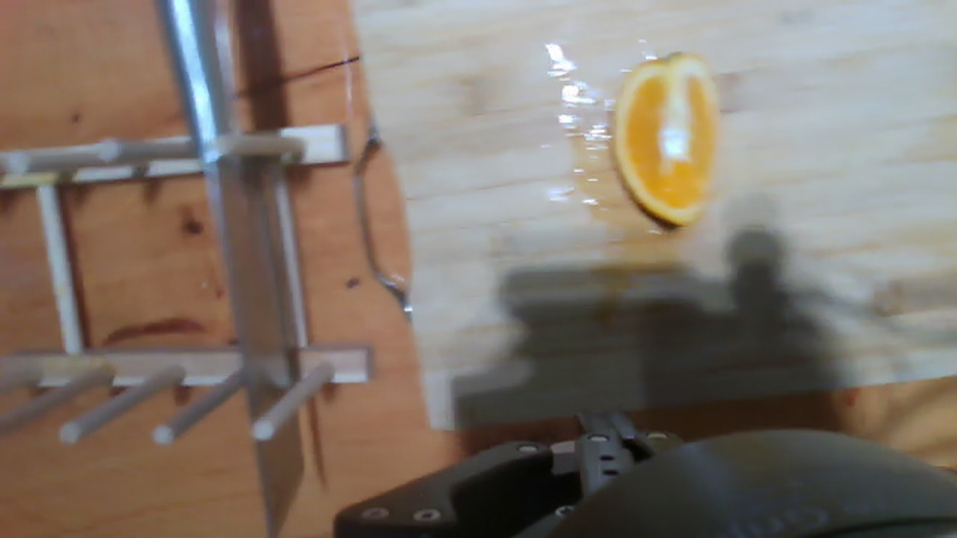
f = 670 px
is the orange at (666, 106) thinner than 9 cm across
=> Yes.
